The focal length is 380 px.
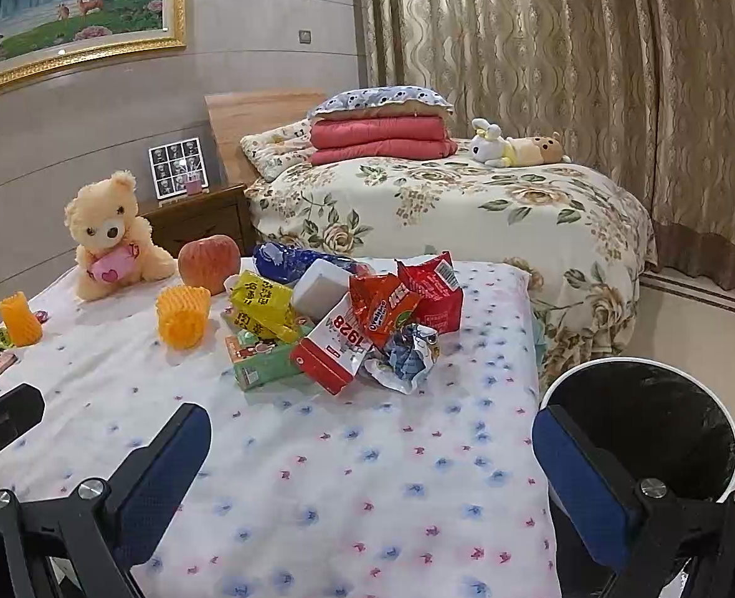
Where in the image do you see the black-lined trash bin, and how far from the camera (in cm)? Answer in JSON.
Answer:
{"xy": [668, 417], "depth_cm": 29.4}

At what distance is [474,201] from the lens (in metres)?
0.99

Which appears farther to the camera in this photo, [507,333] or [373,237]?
[373,237]

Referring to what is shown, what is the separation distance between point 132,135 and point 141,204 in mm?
336

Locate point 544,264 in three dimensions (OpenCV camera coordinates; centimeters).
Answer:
(42.8, -8.4, 85.5)

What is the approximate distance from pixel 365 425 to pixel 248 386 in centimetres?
11.4

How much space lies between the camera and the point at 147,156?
1.48 meters

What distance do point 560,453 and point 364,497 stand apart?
0.16 metres

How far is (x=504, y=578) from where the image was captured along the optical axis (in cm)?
15.2

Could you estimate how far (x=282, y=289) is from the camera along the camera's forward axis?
1.076ft

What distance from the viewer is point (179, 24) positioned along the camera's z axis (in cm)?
133.3

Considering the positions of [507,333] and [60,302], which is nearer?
[507,333]

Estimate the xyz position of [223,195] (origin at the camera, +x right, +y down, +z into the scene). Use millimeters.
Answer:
(-590, -421, 1450)

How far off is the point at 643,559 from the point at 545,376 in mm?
995

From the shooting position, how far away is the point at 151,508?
6.8 centimetres

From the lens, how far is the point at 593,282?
30.76 inches

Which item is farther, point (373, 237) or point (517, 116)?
point (517, 116)

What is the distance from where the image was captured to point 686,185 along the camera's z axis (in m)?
1.32
